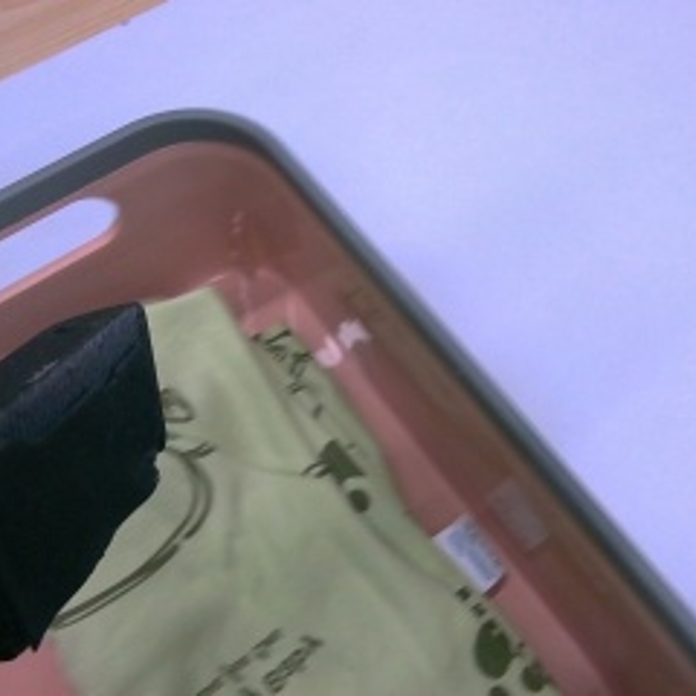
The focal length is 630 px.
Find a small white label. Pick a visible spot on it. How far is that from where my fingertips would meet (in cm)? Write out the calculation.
Where the fingertips would meet: at (476, 359), depth ≈ 11.2 cm
Small white label: at (459, 540), depth ≈ 23.4 cm
Ahead = object depth - fingertip depth = 23.4 - 11.2 = 12.2 cm
Right of the fingertips ≈ 0.5 cm
Down from the fingertips ≈ 6.9 cm
Straight-line distance = sqrt(ahead^2 + right^2 + down^2) = sqrt(12.2^2 + 0.5^2 + 6.9^2) = 14.0 cm
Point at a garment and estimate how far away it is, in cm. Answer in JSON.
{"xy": [274, 587], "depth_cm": 20.4}
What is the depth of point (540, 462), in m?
0.171
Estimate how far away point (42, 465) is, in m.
0.065
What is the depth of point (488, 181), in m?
0.315
